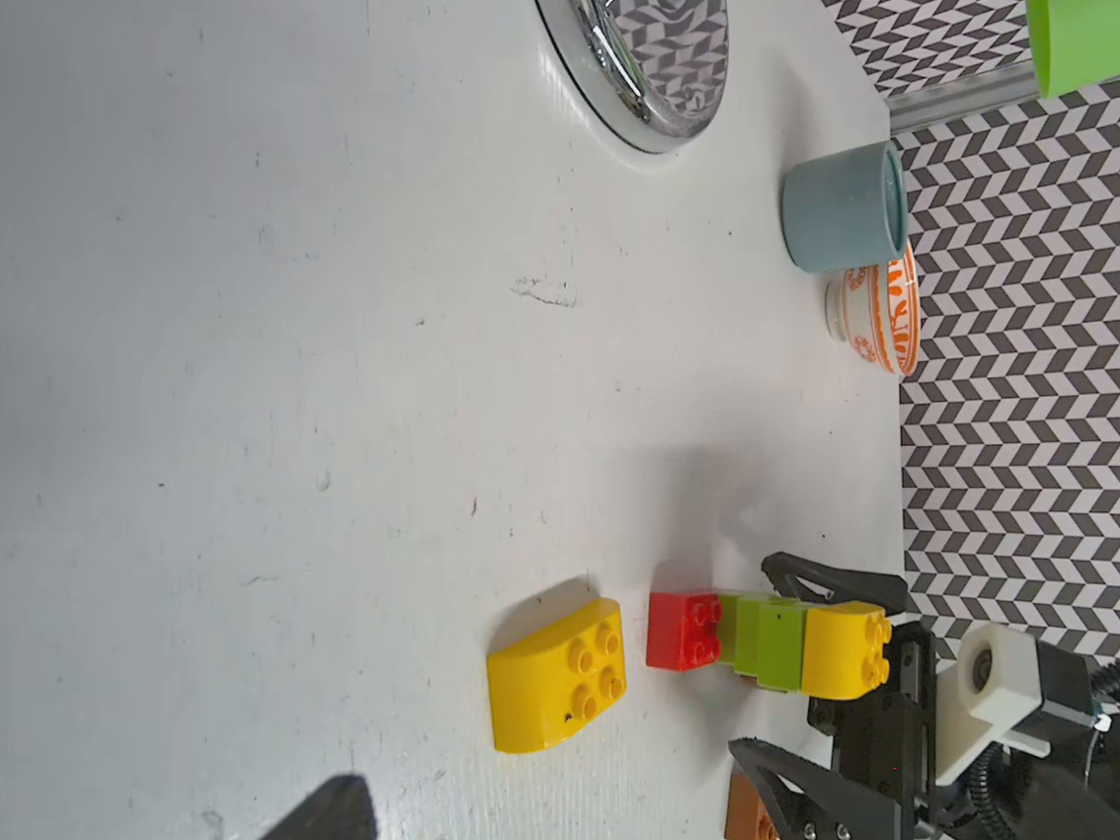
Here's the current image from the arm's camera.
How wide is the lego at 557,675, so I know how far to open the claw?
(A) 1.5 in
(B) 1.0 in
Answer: A
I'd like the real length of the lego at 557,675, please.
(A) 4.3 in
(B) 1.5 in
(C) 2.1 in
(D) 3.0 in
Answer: C
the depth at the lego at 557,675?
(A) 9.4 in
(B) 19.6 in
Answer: A
